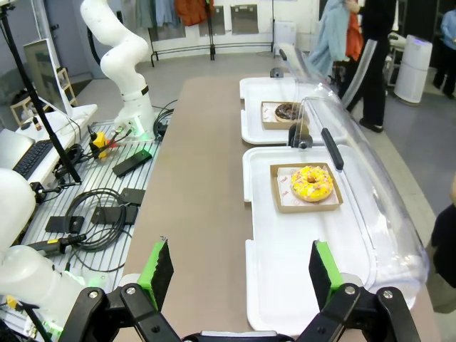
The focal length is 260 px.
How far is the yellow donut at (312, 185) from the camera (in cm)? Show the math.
Real span ~ 9.4 cm
Edge pixels: (291, 184), (333, 184)
Span in pixels = 333 - 291 = 42 px
Distance = focal length * real span / span in pixels = 260 * 9.4 / 42 = 58.2 cm
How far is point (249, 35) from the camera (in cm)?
367.4
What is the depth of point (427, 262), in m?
0.268
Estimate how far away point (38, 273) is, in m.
0.366
